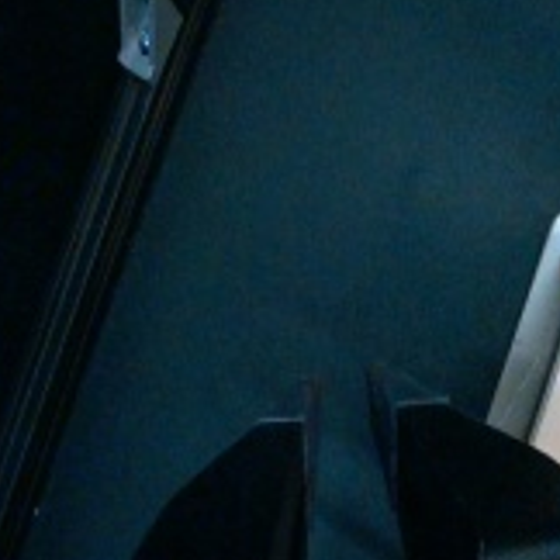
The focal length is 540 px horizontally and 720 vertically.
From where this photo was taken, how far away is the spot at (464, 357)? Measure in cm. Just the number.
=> 24.5
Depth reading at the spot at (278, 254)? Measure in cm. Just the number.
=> 27.4
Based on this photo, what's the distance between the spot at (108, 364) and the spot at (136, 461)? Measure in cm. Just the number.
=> 4.1
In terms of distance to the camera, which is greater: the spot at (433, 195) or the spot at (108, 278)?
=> spot at (108, 278)
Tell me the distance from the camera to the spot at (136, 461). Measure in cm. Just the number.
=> 28.7
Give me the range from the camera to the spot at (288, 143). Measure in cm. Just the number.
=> 27.7
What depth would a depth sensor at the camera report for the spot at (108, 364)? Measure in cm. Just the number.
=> 29.6
